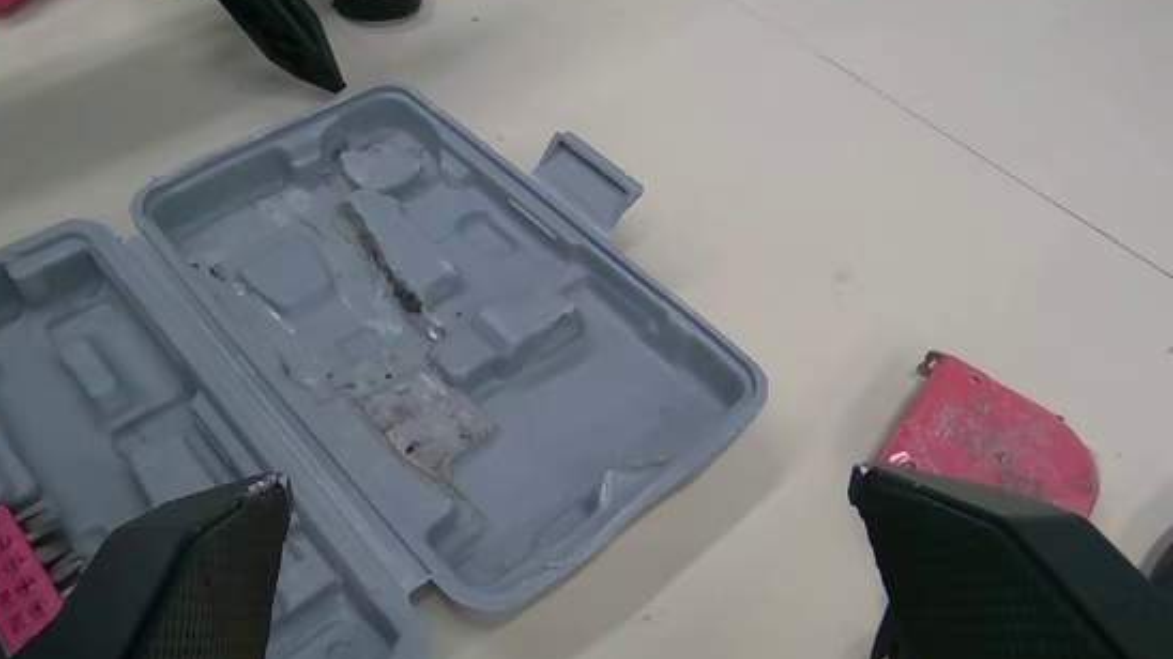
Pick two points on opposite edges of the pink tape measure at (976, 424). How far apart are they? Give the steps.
Physical size ≈ 5.4 cm
Endpoints: (908, 407), (1093, 455)
Size in the image = sqrt((1093 - 908)^2 + (455 - 407)^2) = 191 px
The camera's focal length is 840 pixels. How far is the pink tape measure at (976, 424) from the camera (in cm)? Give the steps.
Depth = focal length * physical size / size in the image = 840 * 5.4 / 191 = 23.7 cm
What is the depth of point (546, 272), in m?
0.290
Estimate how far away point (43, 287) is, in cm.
27.7
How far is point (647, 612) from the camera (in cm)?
22.9
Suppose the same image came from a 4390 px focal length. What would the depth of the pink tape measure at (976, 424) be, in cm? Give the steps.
Depth = focal length * physical size / size in the image = 4390 * 5.4 / 191 = 124.1 cm
